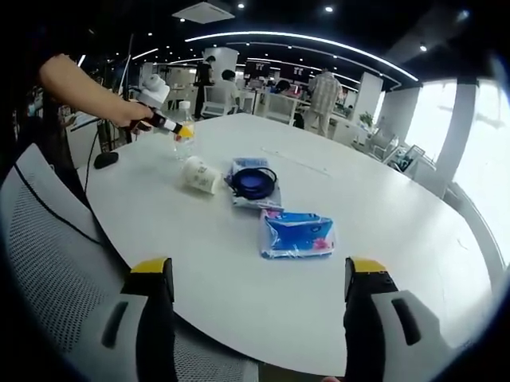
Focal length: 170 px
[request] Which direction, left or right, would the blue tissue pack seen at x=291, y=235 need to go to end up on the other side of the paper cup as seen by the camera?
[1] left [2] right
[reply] [1]
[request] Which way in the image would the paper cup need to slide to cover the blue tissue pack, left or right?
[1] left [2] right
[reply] [2]
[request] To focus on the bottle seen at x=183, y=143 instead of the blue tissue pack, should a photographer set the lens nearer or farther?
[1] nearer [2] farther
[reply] [2]
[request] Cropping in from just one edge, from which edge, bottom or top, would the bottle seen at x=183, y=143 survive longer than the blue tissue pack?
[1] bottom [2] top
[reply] [1]
